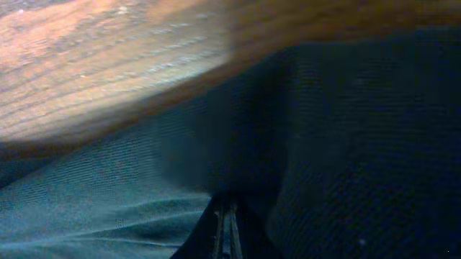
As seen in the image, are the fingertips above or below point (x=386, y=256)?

above

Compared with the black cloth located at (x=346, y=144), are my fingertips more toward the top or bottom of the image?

bottom

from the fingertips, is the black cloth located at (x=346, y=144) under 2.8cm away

no

